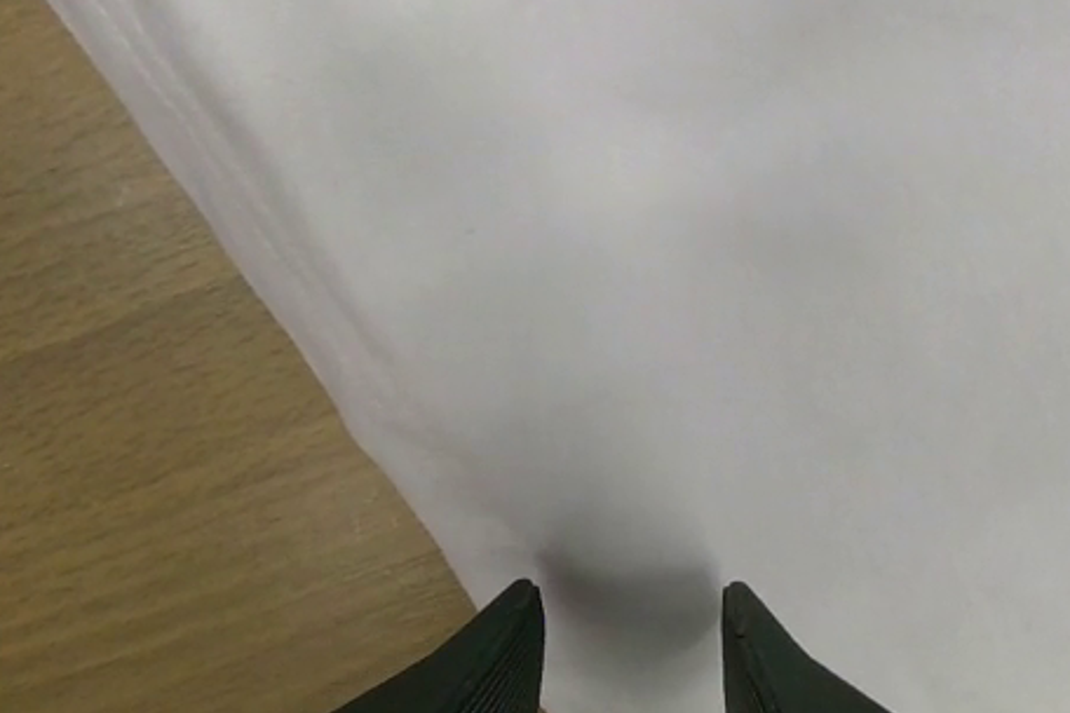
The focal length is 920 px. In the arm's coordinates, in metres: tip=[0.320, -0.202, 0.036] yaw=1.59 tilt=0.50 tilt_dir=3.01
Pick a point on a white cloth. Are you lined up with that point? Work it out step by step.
White cloth: at (918, 273)
Going straight down, the gripper lands at: (620, 544)
Gap right in the image ≈ 0.051 m
Gap up in the image ≈ 0.049 m
Image right, in the arm's axes = (cos(yaw), sin(yaw)) = (cos(1.59), sin(1.59)) = (-0.019, 1.000)
Image up, in the arm's axes = (-sin(yaw), cos(yaw)) = (-1.000, -0.019)
Move = gap right × image right + gap up × image up = 0.051 × (-0.019, 1.000) + 0.049 × (-1.000, -0.019) = (-0.050, 0.050) m
New position = tip + move = (0.320, -0.202) + (-0.050, 0.050) = (0.270, -0.152) m
Distance to move = √((-0.050)² + 0.050²) = 0.071 m
Lined up (within 0.02 m)? 0.071 ≥ 0.02, so no
